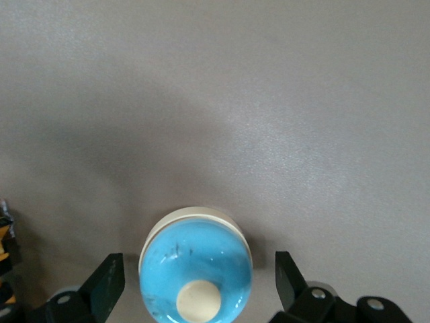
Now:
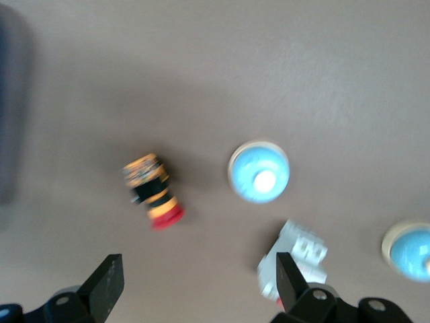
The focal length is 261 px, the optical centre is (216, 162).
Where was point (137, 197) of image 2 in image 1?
out of view
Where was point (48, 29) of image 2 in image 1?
out of view
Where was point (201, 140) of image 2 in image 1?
[96, 193]
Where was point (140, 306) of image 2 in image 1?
out of view
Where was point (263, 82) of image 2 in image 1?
[226, 107]
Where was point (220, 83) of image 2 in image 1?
[148, 93]
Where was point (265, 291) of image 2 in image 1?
out of view
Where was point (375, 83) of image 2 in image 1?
[409, 143]
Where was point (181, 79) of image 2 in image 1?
[77, 72]
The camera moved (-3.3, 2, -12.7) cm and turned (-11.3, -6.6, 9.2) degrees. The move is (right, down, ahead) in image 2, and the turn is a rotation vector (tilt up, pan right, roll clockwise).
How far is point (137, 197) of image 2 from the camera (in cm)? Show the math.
Same point in image 1: out of view, so can't triangulate
Depth ~ 27.1 cm
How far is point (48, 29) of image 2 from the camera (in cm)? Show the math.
Same point in image 1: out of view, so can't triangulate
Depth ~ 25.3 cm
